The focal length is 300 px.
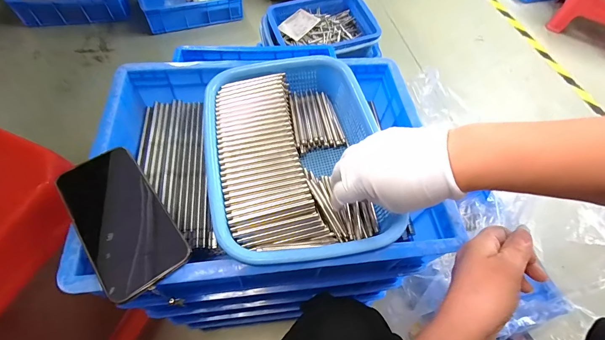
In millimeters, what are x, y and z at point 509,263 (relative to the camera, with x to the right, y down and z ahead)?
(185, 83, 271)

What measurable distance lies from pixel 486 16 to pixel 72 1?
1768mm

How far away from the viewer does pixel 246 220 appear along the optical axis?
1.054 feet

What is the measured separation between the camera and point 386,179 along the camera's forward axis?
0.269 m

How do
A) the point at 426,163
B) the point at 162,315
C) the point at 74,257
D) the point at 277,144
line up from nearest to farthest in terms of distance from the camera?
the point at 426,163
the point at 74,257
the point at 277,144
the point at 162,315

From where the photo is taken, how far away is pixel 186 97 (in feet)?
1.548

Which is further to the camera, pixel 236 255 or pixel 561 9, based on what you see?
pixel 561 9

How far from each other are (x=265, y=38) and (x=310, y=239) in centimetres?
76.7

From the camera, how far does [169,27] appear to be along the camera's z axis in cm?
124.1

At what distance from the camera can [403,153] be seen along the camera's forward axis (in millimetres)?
279

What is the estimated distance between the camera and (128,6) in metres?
1.262

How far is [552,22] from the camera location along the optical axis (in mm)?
1400

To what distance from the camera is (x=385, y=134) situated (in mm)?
325

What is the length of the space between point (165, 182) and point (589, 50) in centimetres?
180.3

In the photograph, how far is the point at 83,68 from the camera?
44.63 inches

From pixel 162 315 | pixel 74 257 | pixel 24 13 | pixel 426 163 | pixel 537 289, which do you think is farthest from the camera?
pixel 24 13

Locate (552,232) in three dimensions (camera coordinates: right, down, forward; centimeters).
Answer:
(54.6, 13.7, 66.2)

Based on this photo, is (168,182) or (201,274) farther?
(168,182)

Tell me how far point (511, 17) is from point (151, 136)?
1.731m

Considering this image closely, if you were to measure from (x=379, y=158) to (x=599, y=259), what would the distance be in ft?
2.046

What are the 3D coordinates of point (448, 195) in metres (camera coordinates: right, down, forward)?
(0.122, 0.021, 0.253)

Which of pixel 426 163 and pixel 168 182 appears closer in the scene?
pixel 426 163

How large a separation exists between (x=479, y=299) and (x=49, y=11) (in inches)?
65.30
